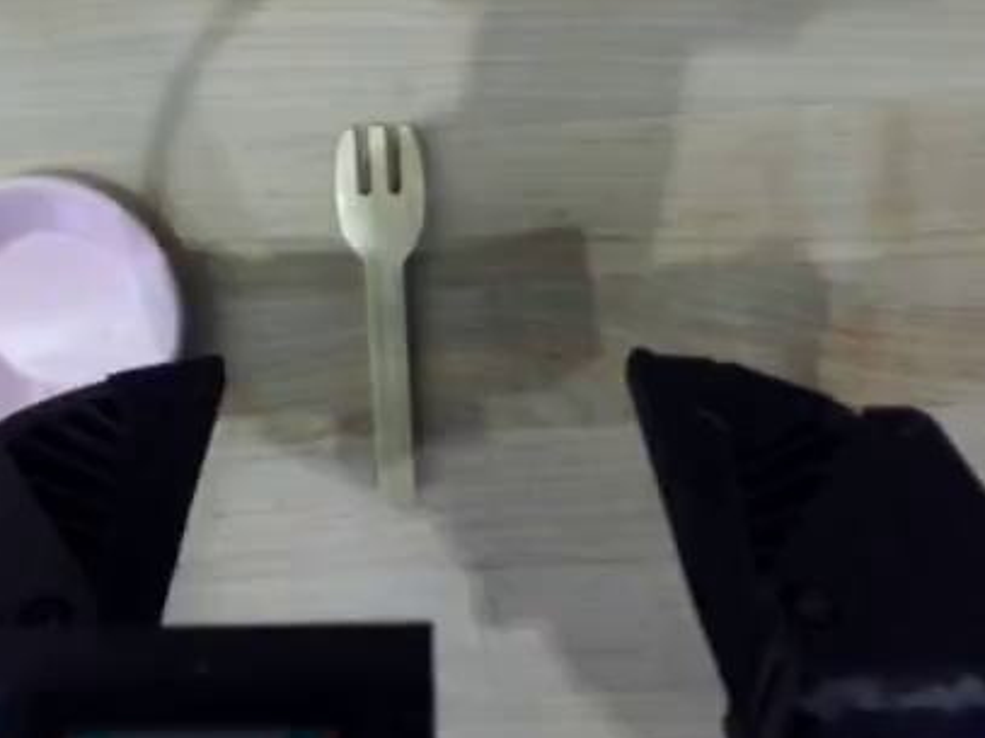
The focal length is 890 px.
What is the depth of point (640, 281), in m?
0.256
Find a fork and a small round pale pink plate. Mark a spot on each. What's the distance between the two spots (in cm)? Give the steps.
Fork: pixel (383, 197), depth ≈ 25.2 cm
Small round pale pink plate: pixel (44, 281), depth ≈ 25.5 cm
Difference in the image plane ≈ 10.0 cm
Depth difference = 25.5 − 25.2 = 0.3 cm
Distance = √(difference in the image plane² + depth difference²) = √(10.0² + 0.3²) = 10.0 cm
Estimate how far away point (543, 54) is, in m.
0.244
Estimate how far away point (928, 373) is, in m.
0.259
